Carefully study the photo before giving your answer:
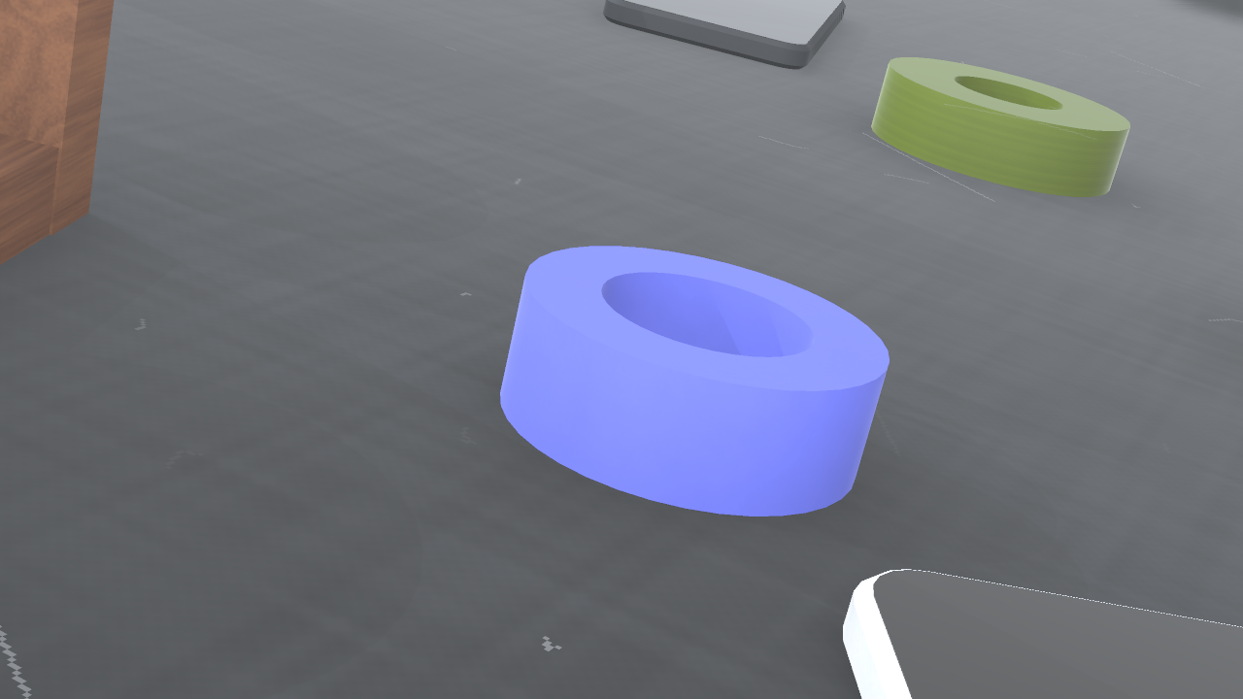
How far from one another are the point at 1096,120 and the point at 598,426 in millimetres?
295

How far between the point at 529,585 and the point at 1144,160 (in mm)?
399

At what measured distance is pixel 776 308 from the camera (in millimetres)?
269

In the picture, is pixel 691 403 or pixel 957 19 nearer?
pixel 691 403

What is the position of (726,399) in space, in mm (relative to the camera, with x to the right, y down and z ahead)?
(14, 7, 233)

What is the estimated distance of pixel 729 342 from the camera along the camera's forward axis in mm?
274

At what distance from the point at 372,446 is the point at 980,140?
280 mm

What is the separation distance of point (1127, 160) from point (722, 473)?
35.3 cm

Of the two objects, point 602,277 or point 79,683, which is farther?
point 602,277

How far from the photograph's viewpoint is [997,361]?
32.9cm

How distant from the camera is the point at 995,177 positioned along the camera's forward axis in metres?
0.47

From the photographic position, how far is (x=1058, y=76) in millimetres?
684

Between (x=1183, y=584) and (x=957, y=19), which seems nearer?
(x=1183, y=584)

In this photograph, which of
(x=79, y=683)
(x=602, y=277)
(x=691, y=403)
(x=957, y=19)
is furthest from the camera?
(x=957, y=19)

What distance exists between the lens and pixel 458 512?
22.2 cm

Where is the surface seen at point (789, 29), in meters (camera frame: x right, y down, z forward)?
(0.056, -0.108, 0.591)

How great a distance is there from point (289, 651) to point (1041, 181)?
1.102ft

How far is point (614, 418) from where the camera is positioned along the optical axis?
236mm

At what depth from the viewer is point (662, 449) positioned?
0.23 m

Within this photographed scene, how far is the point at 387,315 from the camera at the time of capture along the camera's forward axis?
282 mm

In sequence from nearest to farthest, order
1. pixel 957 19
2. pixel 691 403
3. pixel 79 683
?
pixel 79 683 → pixel 691 403 → pixel 957 19

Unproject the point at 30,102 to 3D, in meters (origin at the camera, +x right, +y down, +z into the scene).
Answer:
(-0.092, -0.039, 0.275)

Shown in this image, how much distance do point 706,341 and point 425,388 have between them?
0.05 metres
